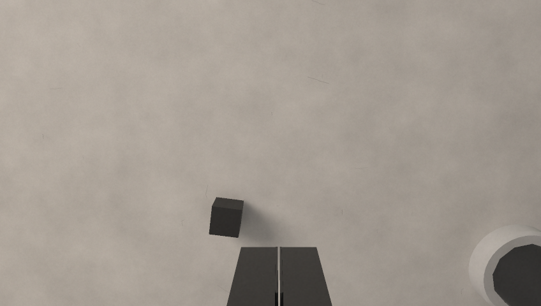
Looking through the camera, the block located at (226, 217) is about 31.0 cm away.
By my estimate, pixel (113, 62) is 31.2 cm from the camera.
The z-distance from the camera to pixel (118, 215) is 33.8 cm.
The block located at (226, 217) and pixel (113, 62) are 17.6 cm apart.
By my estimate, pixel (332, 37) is 30.9 cm from the camera.
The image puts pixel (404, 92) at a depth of 31.8 cm.
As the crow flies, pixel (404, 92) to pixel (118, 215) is 30.1 cm.
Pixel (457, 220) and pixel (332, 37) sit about 21.9 cm from each other.
